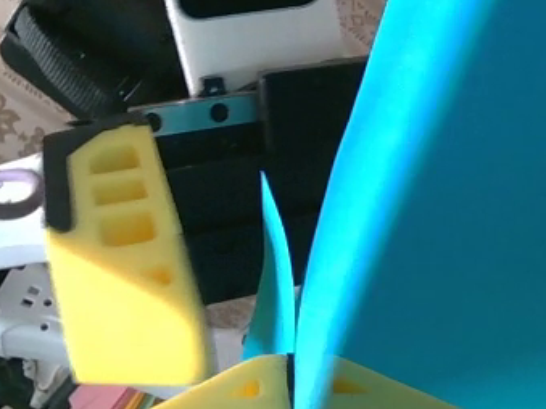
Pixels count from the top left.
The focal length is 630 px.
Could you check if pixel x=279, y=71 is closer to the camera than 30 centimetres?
yes
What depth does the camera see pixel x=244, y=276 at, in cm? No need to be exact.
20 centimetres or so.
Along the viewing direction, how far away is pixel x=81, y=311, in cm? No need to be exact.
Pixel x=81, y=311 sits about 13 centimetres away.
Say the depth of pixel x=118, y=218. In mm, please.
Estimated at 133 millimetres.
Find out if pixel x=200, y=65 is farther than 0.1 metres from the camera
yes
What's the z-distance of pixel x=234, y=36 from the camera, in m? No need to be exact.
That's 0.18 metres.
